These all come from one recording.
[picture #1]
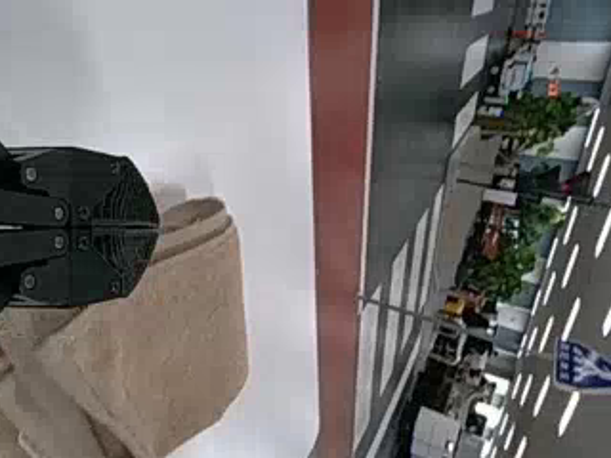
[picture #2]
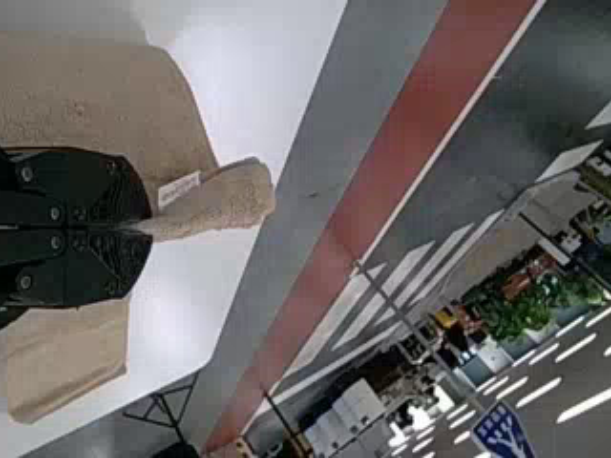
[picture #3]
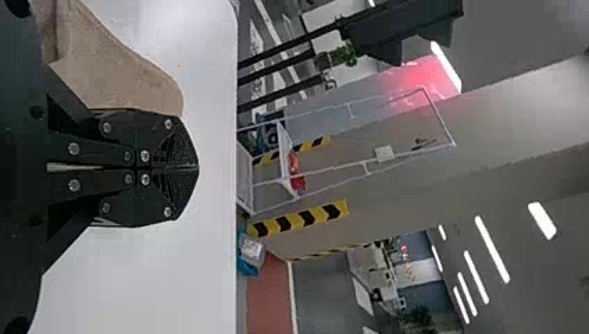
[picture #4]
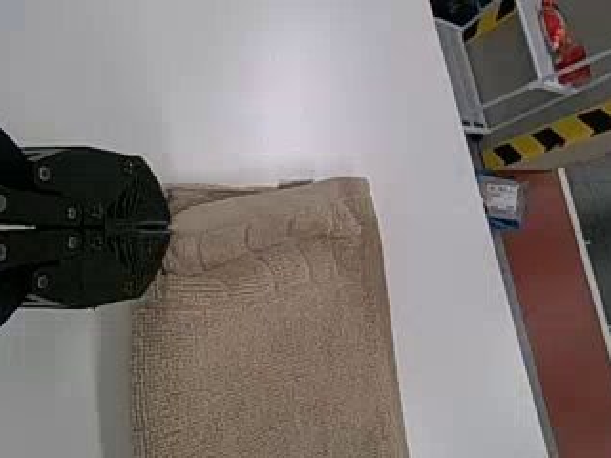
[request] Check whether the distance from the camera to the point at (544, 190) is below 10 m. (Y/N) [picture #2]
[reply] Y
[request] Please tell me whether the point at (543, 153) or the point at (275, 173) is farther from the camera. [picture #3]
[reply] The point at (275, 173) is more distant.
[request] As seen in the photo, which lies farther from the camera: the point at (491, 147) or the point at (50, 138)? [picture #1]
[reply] Farther: the point at (491, 147)
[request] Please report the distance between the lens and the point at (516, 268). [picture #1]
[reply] The camera is 10.61 m from the point at (516, 268).
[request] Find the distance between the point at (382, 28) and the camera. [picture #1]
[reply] Around 2.92 m.
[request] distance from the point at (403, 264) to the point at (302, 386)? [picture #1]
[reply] Around 4.61 m, point to point.
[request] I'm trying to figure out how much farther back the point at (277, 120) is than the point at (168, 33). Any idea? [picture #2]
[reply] 0.16 m farther.
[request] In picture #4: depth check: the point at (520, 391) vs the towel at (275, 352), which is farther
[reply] Farther: the point at (520, 391)
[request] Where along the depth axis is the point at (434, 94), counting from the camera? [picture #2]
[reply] It's 2.57 m away.
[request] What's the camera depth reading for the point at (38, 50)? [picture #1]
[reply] 0.22 m.
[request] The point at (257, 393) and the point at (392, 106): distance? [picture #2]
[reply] Close to 4.19 m.
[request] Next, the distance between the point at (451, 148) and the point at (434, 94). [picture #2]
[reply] Close to 0.87 m.
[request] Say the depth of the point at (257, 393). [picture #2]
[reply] 5.27 m or so.
